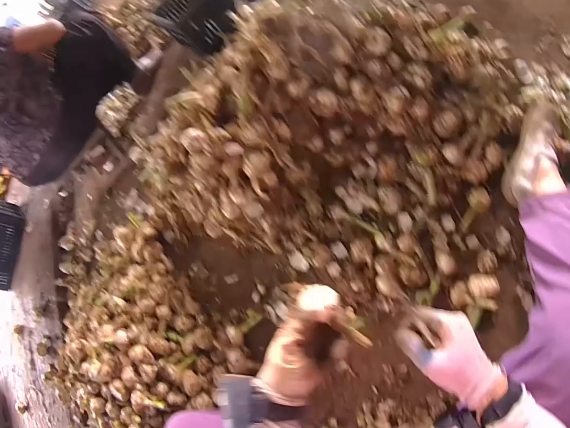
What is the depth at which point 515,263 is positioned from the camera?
19.85 inches

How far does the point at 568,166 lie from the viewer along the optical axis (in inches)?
20.20

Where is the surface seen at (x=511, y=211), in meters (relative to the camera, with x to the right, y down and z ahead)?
(0.459, -0.014, 0.539)

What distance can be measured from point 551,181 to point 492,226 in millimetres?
165

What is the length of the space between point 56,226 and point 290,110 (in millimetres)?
1230

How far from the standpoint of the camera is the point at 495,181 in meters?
0.549

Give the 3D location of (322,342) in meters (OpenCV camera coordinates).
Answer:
(0.041, 0.143, 0.338)

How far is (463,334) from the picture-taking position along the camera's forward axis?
0.896 ft

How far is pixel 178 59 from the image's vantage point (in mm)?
1105

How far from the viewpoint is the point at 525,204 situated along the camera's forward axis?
1.470 feet

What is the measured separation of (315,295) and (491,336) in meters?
0.436

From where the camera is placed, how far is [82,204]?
3.757 ft

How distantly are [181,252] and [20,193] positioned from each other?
4.123ft

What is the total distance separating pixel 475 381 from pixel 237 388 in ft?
0.821

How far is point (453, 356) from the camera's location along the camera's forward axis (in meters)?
0.262

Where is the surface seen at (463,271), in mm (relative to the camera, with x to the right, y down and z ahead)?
(344, 107, 545)

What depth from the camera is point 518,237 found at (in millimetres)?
519
